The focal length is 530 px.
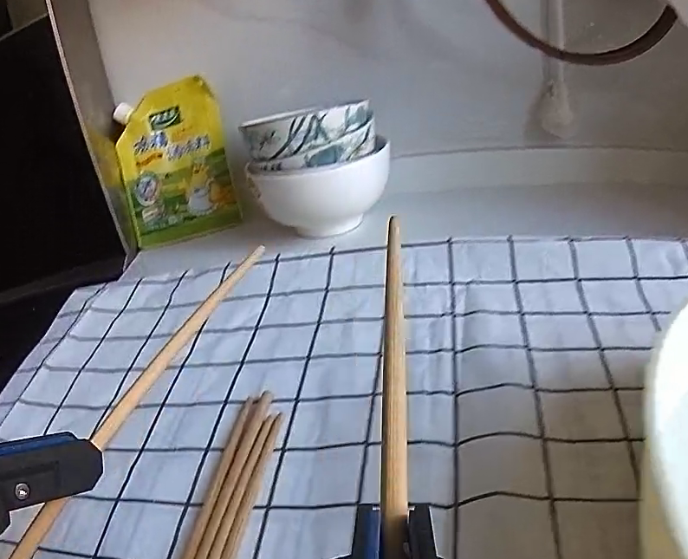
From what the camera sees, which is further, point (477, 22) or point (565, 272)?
point (477, 22)

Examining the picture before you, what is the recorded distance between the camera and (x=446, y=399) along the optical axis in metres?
0.29

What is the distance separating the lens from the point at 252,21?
516 mm

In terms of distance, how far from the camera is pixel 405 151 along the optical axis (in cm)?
57.7

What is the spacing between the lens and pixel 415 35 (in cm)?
51.3

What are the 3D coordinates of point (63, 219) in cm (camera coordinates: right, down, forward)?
(-31.3, -8.2, 54.2)

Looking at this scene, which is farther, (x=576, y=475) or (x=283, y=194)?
(x=283, y=194)

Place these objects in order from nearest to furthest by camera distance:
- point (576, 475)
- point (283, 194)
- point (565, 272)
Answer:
1. point (576, 475)
2. point (565, 272)
3. point (283, 194)

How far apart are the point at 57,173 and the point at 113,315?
19.5 cm

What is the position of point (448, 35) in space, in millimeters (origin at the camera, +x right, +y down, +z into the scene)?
(100, -260, 510)

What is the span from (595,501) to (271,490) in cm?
16.3

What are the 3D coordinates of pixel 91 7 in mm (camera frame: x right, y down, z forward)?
(-285, -325, 502)

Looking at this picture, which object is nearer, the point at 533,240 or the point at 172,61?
the point at 533,240

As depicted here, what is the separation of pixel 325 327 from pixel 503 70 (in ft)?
1.14

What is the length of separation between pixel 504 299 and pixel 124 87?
474 millimetres

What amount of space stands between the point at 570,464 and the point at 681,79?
1.622ft

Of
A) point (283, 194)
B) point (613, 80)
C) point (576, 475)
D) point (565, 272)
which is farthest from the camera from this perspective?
point (613, 80)

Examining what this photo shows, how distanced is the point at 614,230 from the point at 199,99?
0.44 meters

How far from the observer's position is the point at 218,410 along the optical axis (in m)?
0.32

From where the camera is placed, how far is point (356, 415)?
292mm

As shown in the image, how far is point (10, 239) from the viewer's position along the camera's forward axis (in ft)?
1.82

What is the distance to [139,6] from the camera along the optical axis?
1.660 feet

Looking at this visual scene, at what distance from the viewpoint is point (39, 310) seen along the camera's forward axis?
52.9 cm
